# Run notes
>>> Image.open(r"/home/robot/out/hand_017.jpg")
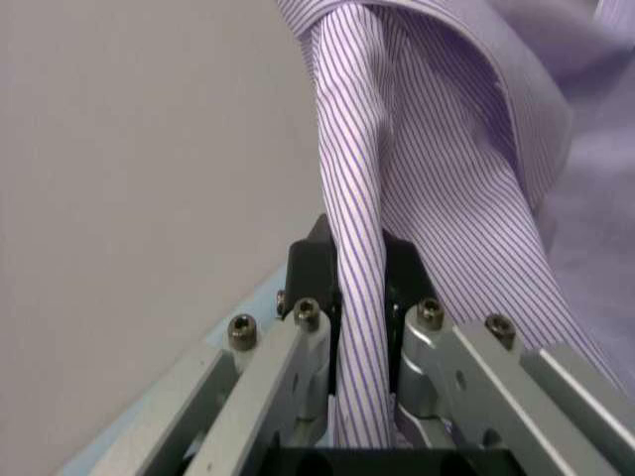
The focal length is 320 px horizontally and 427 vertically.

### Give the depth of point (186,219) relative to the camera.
528 millimetres

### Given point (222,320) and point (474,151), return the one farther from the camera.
point (222,320)

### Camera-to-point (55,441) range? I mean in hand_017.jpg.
449 millimetres

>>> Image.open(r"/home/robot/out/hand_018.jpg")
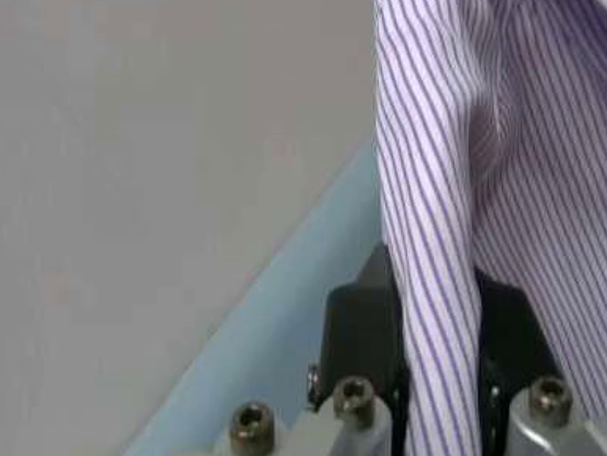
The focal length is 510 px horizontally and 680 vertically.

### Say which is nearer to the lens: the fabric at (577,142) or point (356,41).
the fabric at (577,142)

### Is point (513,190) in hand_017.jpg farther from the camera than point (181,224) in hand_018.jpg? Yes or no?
no

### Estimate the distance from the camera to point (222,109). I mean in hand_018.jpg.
686 millimetres

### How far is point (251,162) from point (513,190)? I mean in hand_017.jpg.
467 millimetres

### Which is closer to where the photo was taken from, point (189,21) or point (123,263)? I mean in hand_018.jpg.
point (123,263)

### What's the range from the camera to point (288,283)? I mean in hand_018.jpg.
678 millimetres

